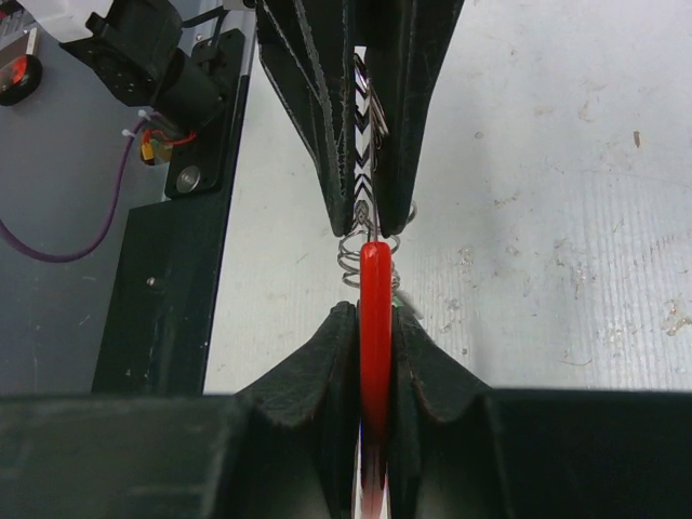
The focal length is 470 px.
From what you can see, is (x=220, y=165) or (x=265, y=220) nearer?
(x=265, y=220)

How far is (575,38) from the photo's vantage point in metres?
0.345

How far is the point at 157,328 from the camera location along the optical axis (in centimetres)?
44.7

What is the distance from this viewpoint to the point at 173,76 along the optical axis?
448 millimetres

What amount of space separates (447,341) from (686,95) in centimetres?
23.0

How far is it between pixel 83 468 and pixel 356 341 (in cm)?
8.5

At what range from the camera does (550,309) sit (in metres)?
0.293

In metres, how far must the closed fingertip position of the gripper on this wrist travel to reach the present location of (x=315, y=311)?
0.230

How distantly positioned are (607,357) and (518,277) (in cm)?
7.3

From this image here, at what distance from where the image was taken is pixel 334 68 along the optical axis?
0.411ft

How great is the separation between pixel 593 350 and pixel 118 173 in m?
0.513

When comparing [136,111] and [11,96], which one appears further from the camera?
[11,96]

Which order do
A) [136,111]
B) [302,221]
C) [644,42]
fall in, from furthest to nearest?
[136,111], [302,221], [644,42]

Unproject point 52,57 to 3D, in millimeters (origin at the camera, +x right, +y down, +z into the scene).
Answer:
(-433, -299, 722)

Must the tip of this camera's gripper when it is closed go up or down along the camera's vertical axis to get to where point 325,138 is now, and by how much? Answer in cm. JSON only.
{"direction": "up", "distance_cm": 5.5}

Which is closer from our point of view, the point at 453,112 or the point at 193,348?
the point at 453,112

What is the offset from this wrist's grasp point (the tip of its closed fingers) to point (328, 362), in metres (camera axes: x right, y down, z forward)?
(-0.012, 0.003, -0.055)

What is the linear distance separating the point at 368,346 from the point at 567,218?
26.0 cm

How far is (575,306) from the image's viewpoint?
287 millimetres

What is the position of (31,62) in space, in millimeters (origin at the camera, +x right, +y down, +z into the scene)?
(-455, -287, 711)

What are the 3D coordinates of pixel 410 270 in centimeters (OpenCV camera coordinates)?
(4.9, 0.8, 34.8)

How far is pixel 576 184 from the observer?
1.017 ft

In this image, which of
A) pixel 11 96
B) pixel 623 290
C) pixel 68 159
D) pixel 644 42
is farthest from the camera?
pixel 11 96

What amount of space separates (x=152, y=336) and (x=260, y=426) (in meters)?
0.444

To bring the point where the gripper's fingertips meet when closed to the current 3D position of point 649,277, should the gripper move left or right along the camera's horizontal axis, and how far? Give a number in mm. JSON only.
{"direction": "right", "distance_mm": 177}

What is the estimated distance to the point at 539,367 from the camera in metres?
0.286

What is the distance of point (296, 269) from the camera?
397mm
